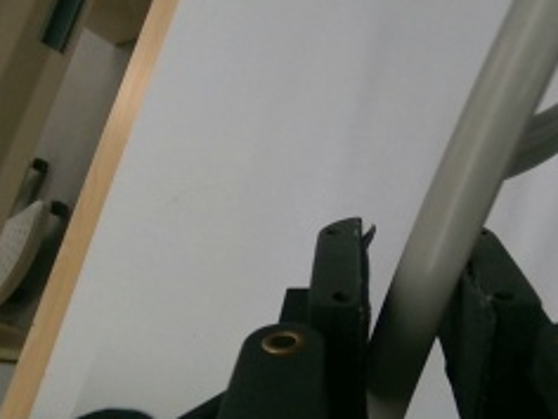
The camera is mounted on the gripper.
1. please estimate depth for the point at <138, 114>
47 centimeters.
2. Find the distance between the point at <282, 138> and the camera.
33 centimeters.
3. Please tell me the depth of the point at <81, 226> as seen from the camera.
51 centimeters.
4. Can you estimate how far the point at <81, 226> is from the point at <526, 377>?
49 centimeters.
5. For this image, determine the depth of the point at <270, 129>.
34 centimeters.
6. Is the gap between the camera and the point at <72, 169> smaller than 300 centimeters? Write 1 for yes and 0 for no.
1
